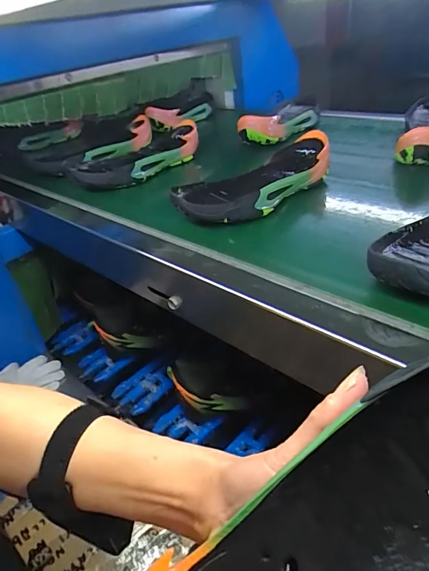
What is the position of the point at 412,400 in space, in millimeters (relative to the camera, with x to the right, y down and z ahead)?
(83, 48, 164)

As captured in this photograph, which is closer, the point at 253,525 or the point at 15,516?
the point at 253,525

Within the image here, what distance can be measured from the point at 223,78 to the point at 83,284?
685mm

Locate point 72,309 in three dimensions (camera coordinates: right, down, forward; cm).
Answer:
(-37.2, 6.4, 102.9)

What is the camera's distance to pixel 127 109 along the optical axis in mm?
979

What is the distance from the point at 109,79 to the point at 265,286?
703 mm

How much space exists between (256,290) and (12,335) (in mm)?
749

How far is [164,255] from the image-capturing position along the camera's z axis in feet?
1.518

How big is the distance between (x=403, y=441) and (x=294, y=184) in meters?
0.442

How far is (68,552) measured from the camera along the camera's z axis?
0.553 meters

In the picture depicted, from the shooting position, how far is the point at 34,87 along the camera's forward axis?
2.505 feet

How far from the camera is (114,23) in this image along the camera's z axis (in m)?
0.782

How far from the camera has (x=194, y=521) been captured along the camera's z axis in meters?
0.235

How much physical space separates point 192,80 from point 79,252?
66.4 cm

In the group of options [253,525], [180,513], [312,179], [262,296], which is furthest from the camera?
[312,179]

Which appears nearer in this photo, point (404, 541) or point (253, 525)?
point (404, 541)

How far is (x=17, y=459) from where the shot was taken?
279mm

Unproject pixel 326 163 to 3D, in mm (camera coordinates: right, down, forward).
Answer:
(165, -179, 577)

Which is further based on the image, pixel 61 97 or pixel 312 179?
pixel 61 97

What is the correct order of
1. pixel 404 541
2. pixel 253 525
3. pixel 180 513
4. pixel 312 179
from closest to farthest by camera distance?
pixel 404 541 < pixel 253 525 < pixel 180 513 < pixel 312 179

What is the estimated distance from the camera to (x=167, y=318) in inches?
33.47

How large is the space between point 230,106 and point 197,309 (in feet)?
2.930

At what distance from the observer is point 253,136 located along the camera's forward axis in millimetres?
747
